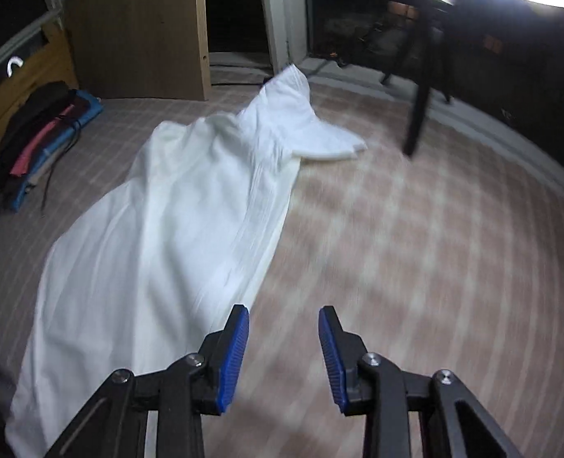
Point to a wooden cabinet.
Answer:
(134, 33)

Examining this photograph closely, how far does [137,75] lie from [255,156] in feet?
1.241

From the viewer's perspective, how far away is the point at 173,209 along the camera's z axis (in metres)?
0.254

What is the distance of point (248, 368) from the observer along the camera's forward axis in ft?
0.644

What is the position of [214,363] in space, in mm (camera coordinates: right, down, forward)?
(-23, 44, 74)

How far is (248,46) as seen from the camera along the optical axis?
0.433 meters

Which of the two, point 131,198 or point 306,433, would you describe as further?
point 131,198

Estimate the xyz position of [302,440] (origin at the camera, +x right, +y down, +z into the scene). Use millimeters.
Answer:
(17, 177, 158)

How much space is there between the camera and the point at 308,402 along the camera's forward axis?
0.177m

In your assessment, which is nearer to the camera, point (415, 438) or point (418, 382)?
point (418, 382)

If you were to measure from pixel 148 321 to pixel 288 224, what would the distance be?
0.172m

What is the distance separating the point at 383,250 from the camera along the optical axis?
24.2 cm

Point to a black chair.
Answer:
[427, 74]

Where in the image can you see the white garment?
[167,218]

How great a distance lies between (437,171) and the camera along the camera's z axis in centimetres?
29.2

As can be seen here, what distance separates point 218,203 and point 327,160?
0.486 feet

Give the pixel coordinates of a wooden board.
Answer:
(23,87)

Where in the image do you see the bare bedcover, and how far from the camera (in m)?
[427, 239], 0.243 m

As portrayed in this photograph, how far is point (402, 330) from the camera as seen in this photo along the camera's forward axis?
0.653ft

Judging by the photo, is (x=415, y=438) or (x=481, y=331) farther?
(x=481, y=331)

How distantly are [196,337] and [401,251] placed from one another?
0.212 metres

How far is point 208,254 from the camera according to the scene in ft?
0.745
